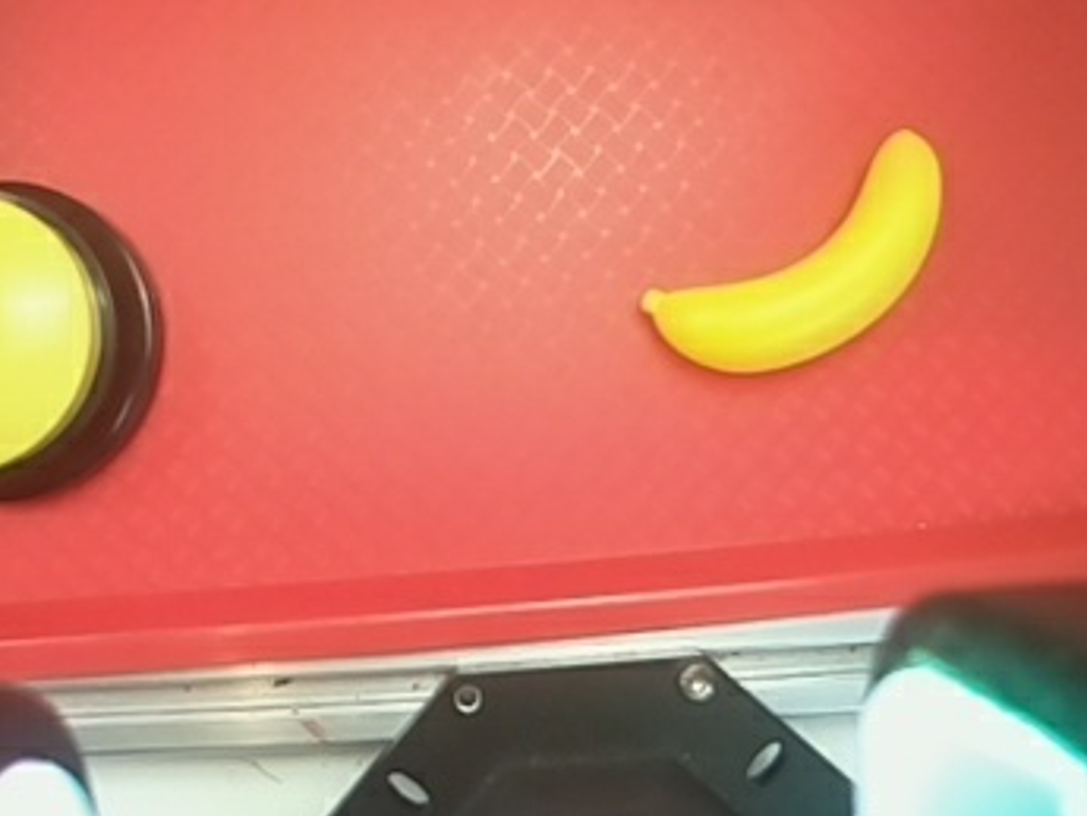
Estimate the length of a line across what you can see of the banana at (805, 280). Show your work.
True size: about 8.6 cm
Edge pixels: (688, 357), (944, 191)
Size in the image = sqrt((944 - 688)^2 + (357 - 191)^2) = 305 px
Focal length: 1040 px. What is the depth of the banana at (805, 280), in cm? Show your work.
Distance from the camera = focal length * true size / size in the image = 1040 * 8.6 / 305 = 29.3 cm
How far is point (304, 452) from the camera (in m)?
0.292
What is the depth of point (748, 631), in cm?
28.5
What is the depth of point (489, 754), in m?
0.268
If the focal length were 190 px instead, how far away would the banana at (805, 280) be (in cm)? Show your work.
Distance from the camera = focal length * true size / size in the image = 190 * 8.6 / 305 = 5.4 cm
